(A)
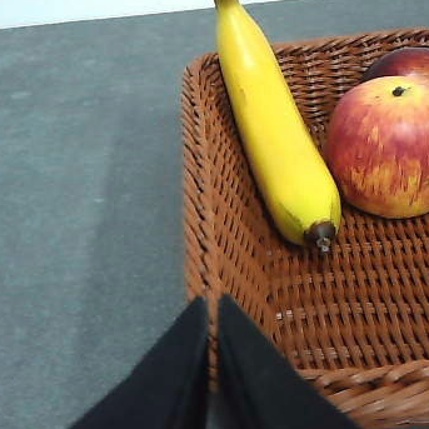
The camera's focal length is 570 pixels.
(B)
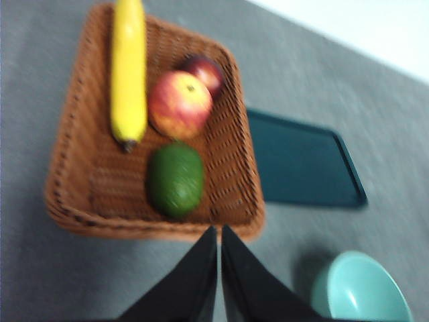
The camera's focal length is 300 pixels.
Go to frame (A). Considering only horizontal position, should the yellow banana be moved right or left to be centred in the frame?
left

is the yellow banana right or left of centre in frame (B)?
left

